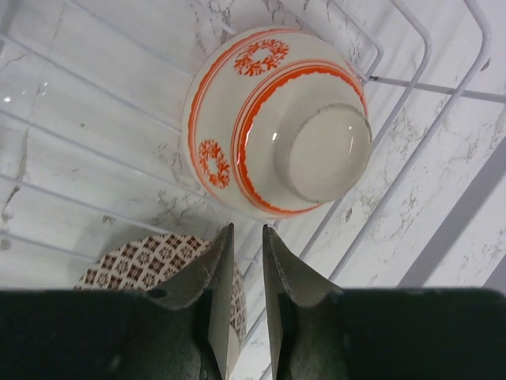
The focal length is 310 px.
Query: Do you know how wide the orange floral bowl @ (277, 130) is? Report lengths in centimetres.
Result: 9.9 cm
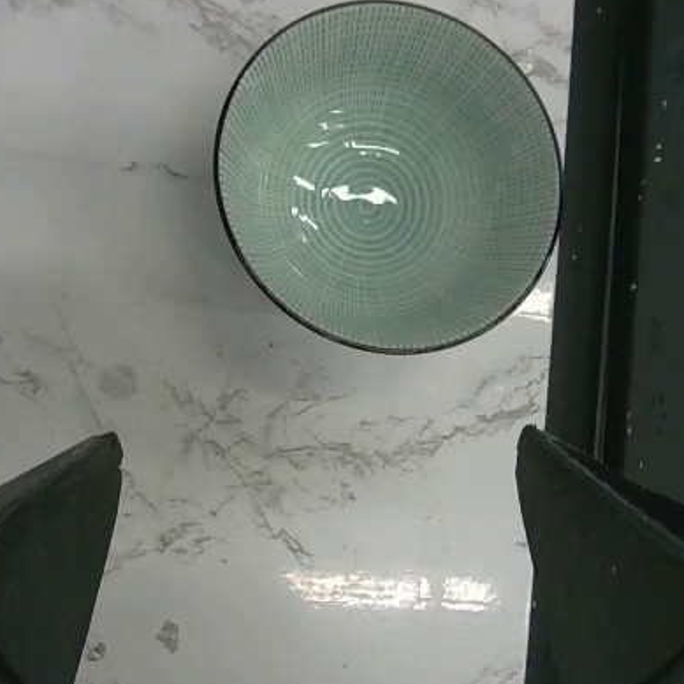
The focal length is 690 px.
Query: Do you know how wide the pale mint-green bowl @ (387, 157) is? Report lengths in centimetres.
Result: 10.9 cm
